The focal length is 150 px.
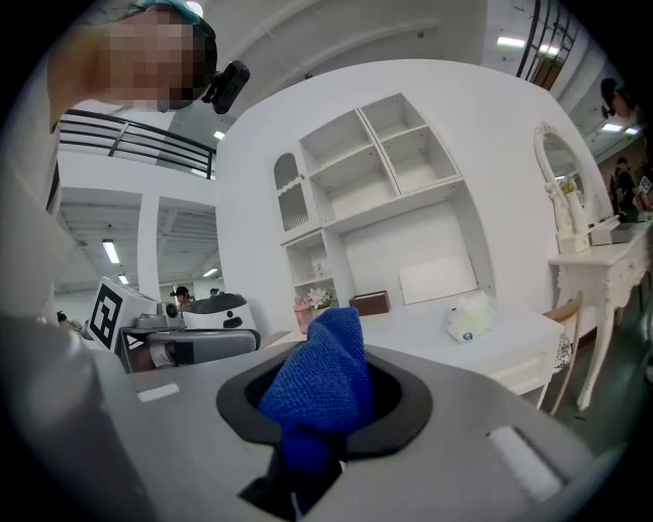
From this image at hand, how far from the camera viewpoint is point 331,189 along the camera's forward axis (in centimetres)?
100.1

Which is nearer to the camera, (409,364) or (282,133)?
(409,364)

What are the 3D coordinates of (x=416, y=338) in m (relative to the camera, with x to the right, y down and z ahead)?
(0.271, 0.232, 0.414)

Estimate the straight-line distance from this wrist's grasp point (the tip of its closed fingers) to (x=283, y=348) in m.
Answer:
0.028

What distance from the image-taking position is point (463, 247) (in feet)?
2.247

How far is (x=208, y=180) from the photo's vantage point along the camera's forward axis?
1.761 metres

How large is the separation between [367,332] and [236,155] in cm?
242.1

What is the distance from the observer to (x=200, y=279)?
4187 mm

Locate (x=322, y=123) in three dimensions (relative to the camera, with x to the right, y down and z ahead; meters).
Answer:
(-0.041, -0.895, 0.781)

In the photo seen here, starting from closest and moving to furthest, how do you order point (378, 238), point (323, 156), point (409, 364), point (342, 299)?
1. point (409, 364)
2. point (342, 299)
3. point (378, 238)
4. point (323, 156)

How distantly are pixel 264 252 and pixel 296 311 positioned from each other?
2.638ft

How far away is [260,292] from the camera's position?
4.517ft

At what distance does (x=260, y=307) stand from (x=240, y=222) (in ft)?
3.049

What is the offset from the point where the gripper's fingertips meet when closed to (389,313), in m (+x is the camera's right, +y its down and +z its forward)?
(0.312, 0.199, 0.631)

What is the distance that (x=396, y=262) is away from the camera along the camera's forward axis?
2.826 ft

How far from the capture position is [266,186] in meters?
1.306

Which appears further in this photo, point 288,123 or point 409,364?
point 288,123

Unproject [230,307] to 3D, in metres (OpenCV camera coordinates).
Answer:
(-0.765, 0.333, 1.048)

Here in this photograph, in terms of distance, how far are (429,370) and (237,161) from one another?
2370 mm

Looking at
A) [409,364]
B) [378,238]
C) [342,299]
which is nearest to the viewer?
[409,364]

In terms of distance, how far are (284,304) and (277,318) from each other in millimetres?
178

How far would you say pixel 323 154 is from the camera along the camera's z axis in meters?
1.013

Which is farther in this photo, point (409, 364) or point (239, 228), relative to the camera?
point (239, 228)

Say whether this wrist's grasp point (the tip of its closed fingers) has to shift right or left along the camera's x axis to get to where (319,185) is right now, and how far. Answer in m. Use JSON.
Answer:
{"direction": "left", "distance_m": 0.053}

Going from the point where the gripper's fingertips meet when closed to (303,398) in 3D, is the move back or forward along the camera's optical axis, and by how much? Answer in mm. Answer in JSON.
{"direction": "back", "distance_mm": 55}

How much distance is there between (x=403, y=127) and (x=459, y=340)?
48.13 inches

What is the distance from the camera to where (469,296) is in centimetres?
58.6
